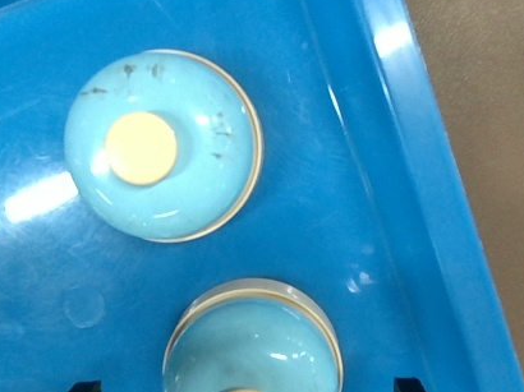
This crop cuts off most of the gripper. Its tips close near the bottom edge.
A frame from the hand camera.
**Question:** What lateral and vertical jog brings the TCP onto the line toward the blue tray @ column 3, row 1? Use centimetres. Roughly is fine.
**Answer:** Move 8 cm left and 13 cm up to align with the blue tray.

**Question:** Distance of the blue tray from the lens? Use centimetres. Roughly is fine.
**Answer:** 17 cm from the camera.

